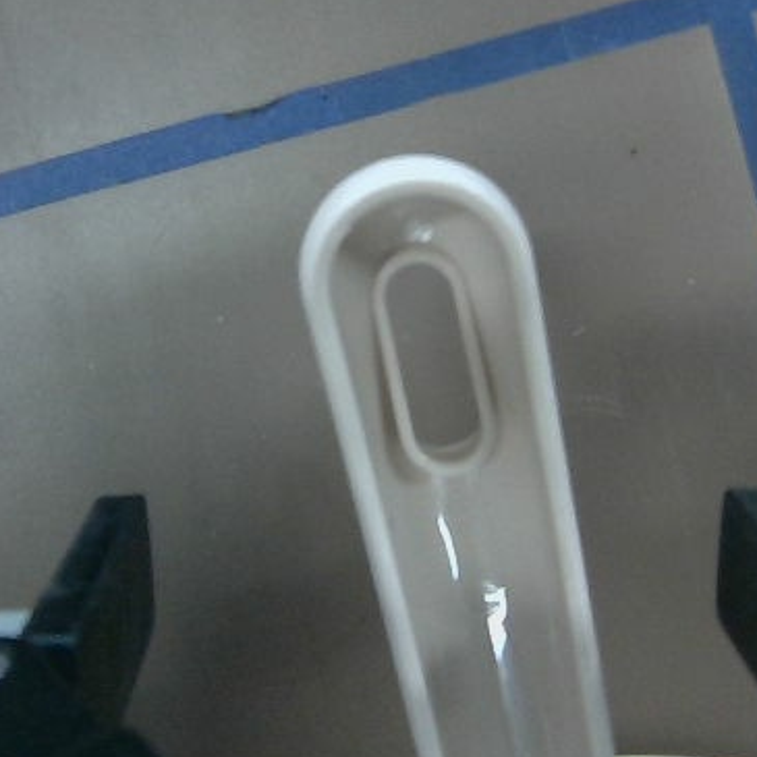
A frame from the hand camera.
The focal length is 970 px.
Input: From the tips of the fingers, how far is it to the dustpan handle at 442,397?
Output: 2.6 inches
